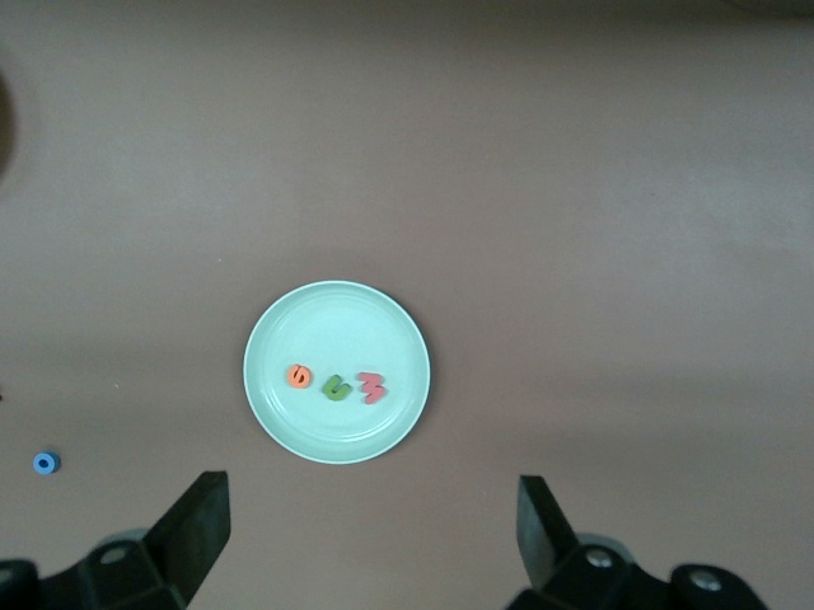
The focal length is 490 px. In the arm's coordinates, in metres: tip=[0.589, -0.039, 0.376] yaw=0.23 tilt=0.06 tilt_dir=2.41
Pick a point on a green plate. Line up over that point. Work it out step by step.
Green plate: at (338, 439)
Going straight down, the gripper lands at: (409, 340)
Gap right in the image ≈ -0.079 m
Gap up in the image ≈ -0.111 m
Image right, in the arm's axes = (cos(yaw), sin(yaw)) = (cos(0.23), sin(0.23)) = (0.974, 0.228)
Image up, in the arm's axes = (-sin(yaw), cos(yaw)) = (-0.228, 0.974)
Move = gap right × image right + gap up × image up = -0.079 × (0.974, 0.228) + (-0.111) × (-0.228, 0.974) = (-0.052, -0.126) m
New position = tip + move = (0.589, -0.039) + (-0.052, -0.126) = (0.537, -0.165) m
Distance to move = √((-0.052)² + (-0.126)²) = 0.136 m
Lined up before the move (within 0.02 m)? 0.136 ≥ 0.02, so no
